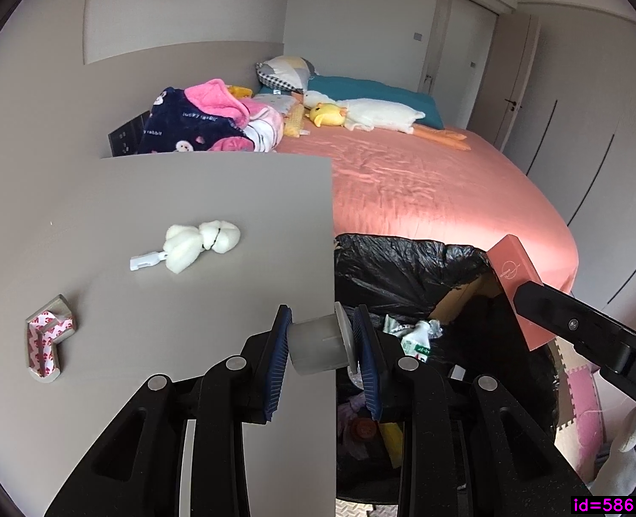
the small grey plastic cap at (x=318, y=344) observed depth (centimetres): 10
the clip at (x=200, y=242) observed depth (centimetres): 22
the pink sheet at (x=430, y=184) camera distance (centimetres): 100
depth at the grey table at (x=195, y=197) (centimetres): 30
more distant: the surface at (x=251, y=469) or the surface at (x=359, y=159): surface at (x=359, y=159)
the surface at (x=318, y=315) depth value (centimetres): 21
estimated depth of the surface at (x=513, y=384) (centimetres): 30
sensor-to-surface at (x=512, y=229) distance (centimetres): 87
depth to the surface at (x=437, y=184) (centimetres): 101
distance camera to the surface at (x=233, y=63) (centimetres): 100
